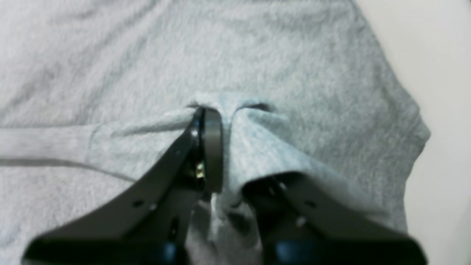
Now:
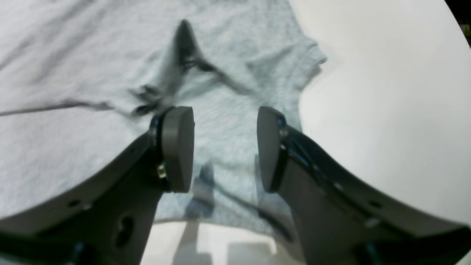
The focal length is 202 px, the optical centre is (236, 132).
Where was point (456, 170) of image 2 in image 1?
out of view
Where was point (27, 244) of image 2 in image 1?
on the gripper
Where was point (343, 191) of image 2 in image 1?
on the gripper
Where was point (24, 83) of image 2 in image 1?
[49, 122]
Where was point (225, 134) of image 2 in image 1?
hidden
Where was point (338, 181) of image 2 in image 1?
on the gripper
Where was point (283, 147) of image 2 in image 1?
on the gripper
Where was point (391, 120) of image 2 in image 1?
out of view
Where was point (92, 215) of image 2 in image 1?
on the gripper
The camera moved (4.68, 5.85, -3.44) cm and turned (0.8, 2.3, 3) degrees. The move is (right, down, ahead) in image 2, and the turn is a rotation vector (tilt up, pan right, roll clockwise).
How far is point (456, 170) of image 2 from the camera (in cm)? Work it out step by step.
In image 1: out of view, so can't triangulate
Estimated depth ≈ 18.0 cm
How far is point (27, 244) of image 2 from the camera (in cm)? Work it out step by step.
In image 1: it moves with the camera, so can't triangulate
Estimated depth ≈ 3.8 cm
